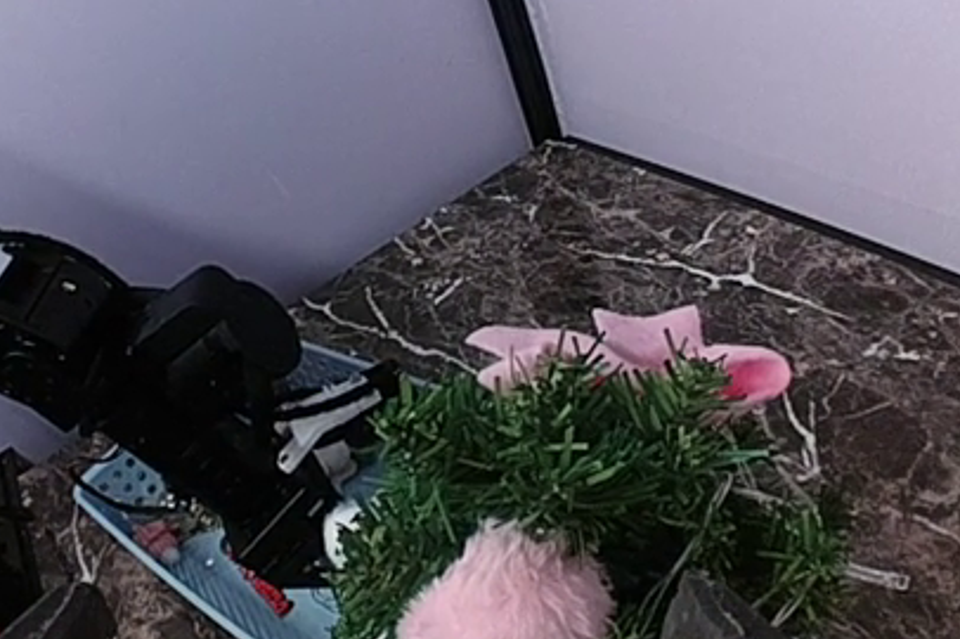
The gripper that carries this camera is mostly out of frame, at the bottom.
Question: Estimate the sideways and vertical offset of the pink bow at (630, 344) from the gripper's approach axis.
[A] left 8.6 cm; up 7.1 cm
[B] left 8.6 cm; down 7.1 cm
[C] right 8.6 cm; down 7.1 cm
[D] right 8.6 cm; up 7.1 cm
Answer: [C] right 8.6 cm; down 7.1 cm

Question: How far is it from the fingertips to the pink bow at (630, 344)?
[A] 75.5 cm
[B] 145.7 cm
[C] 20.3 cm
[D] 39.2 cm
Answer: [C] 20.3 cm

